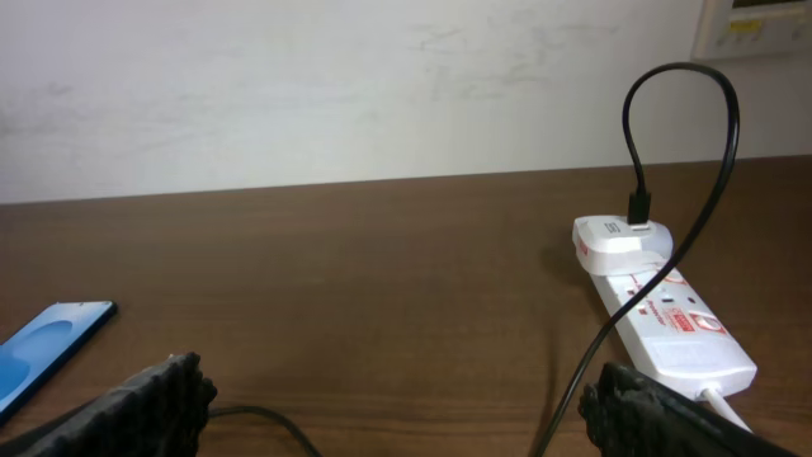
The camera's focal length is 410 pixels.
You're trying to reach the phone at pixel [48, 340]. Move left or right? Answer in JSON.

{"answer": "left"}

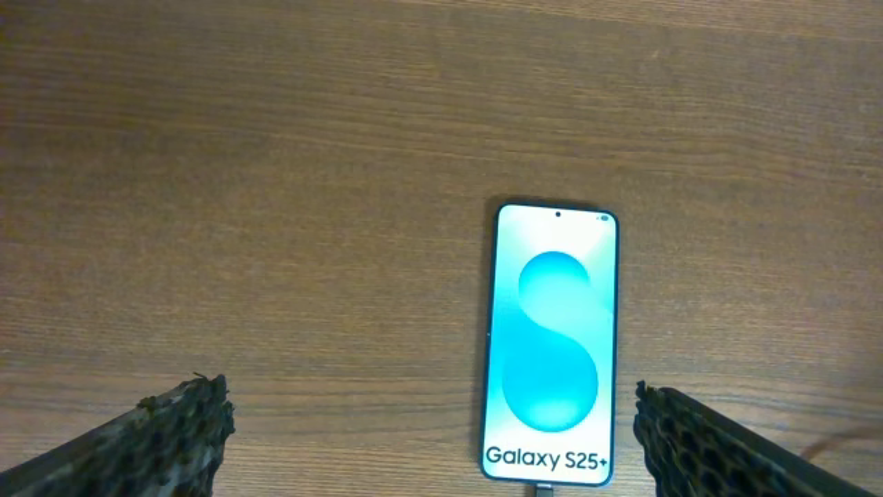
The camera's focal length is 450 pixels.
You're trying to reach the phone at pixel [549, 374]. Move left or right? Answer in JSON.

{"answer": "right"}

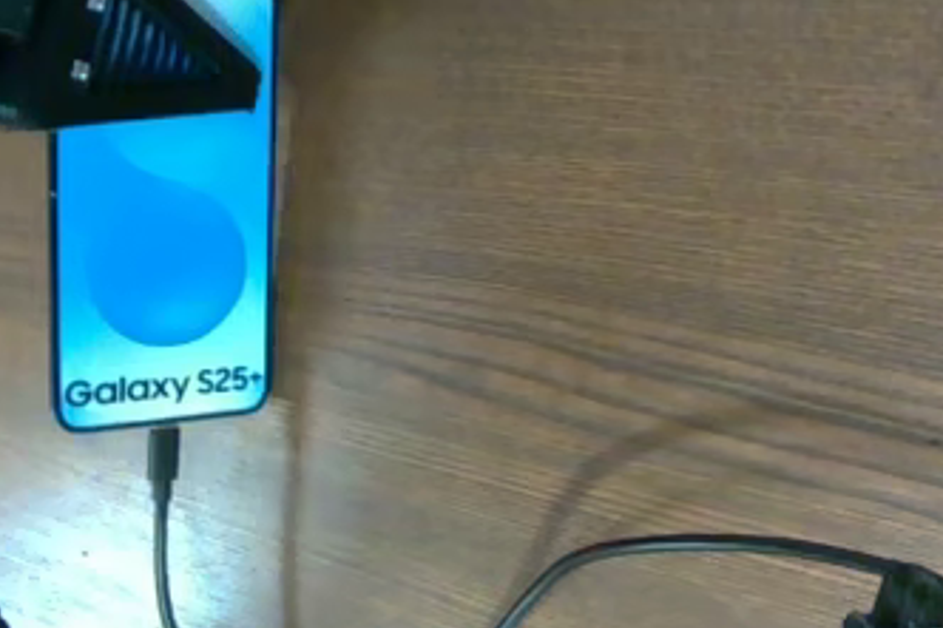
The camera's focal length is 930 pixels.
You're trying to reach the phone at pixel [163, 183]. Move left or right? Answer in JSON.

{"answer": "left"}

